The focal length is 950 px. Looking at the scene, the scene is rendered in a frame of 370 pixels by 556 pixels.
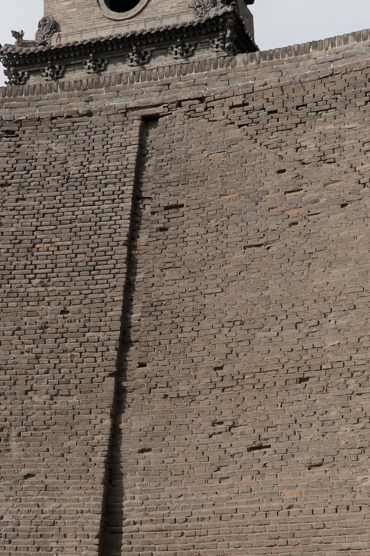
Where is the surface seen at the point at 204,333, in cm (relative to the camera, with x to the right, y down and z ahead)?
(23, 66, 1122)

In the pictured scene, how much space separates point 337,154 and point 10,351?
4750 millimetres

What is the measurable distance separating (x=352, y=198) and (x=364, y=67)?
79.3 inches

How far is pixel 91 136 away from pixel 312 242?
3.89m

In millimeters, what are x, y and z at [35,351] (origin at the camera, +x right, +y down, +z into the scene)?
(-1819, 889, 11431)

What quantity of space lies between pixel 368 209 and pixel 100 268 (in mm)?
3358

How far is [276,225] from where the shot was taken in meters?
11.9

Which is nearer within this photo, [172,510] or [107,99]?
[172,510]

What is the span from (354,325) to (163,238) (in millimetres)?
3028

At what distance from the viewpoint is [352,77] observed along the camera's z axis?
1271 cm

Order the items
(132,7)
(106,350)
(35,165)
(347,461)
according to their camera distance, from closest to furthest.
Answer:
(347,461)
(106,350)
(35,165)
(132,7)

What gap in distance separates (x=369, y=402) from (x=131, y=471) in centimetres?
264

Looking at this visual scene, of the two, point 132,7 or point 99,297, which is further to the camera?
point 132,7

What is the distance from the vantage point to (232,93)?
1342 centimetres

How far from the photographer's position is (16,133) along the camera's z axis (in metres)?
13.9

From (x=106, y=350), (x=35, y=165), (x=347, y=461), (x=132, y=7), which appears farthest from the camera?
(x=132, y=7)

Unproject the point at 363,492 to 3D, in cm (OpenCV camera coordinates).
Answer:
(174, 209, 920)

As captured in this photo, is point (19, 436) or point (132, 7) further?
point (132, 7)

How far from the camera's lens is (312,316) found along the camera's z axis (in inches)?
427

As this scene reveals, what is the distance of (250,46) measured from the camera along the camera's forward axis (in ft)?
83.0

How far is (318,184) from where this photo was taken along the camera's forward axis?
12.0 meters

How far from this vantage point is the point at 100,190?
42.4 ft

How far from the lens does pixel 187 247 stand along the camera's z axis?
12.2m
